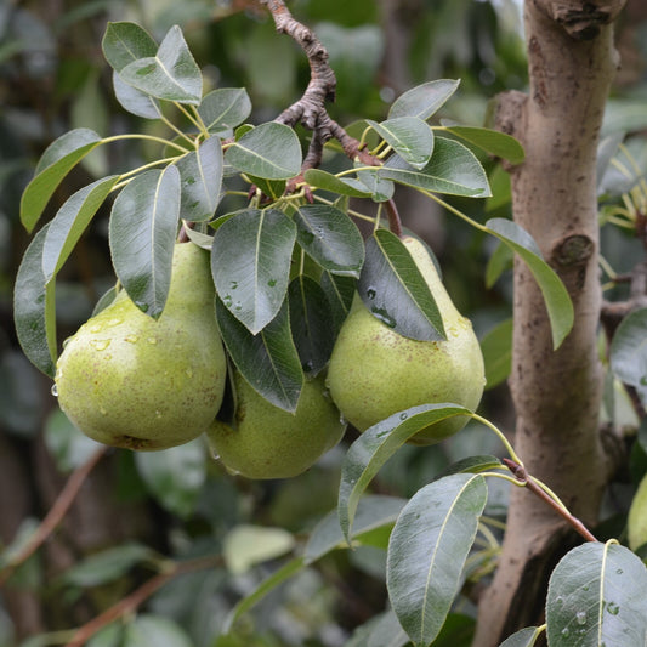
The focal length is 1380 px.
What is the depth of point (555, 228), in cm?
72.1
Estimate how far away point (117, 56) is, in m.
0.672
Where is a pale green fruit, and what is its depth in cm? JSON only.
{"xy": [406, 363], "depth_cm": 62.0}
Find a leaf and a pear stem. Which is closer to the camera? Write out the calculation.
Leaf: at (432, 552), depth ≈ 56.9 cm
Pear stem: at (393, 217), depth ≈ 67.5 cm
Comparison: 56.9 < 67.5
Closer: leaf
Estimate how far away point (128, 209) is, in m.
0.612
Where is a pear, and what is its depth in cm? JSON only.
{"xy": [147, 364], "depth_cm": 60.9}
